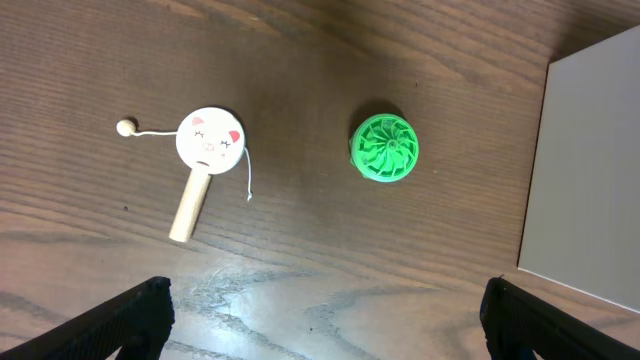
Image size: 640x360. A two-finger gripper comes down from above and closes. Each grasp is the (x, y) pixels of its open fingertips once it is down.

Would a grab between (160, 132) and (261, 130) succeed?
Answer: Yes

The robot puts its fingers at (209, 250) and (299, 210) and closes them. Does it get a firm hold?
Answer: No

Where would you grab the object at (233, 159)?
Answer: [[170, 172], [262, 151]]

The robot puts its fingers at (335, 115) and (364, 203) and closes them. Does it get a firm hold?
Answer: No

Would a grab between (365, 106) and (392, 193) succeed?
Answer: Yes

